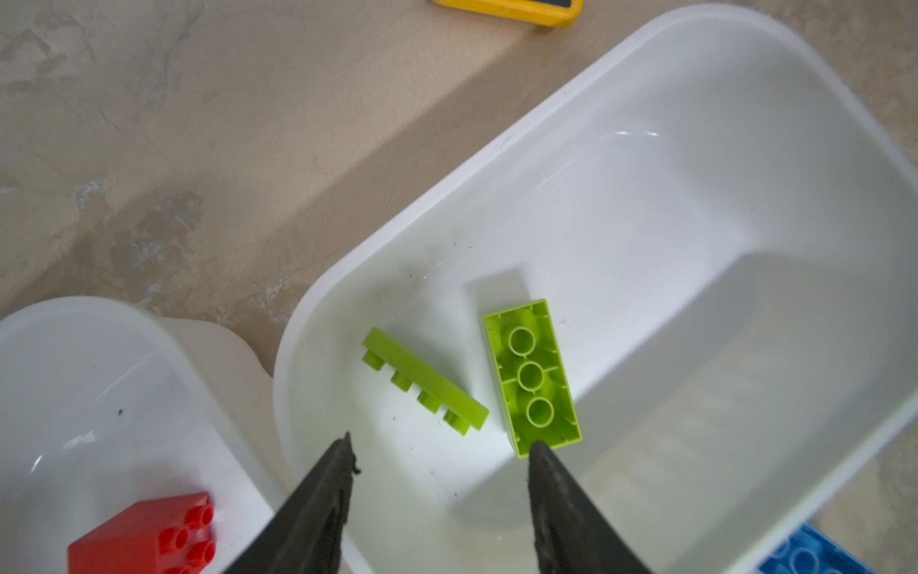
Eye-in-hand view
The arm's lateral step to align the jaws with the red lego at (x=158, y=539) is 12 cm left.
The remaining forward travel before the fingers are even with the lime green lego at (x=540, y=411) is 5 cm.
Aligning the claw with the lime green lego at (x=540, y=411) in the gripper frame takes 5 cm right and 3 cm down.
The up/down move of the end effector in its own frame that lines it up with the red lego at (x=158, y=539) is 7 cm down.
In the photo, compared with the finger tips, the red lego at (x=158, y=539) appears lower.
